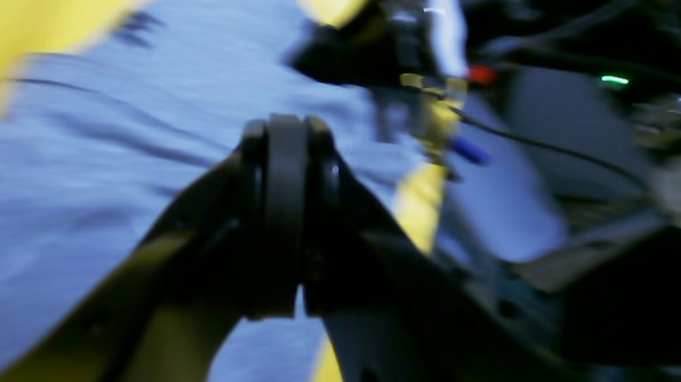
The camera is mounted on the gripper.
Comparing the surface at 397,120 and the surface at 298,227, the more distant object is the surface at 397,120.
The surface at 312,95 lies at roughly 32.3 centimetres from the camera.
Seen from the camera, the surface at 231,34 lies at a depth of 30.9 centimetres.
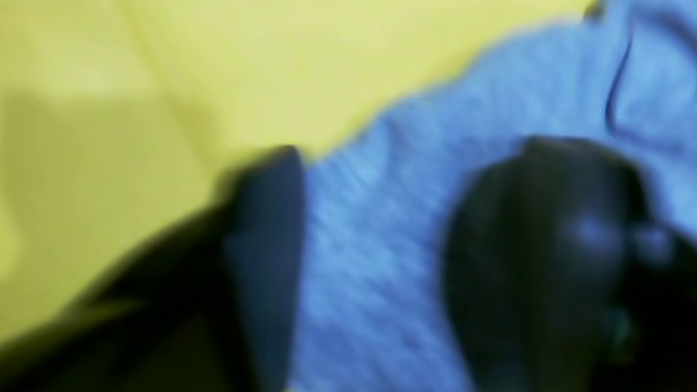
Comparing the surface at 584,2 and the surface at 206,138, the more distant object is the surface at 584,2.
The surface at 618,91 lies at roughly 13.5 centimetres from the camera.
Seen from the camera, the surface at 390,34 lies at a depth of 16.1 centimetres.
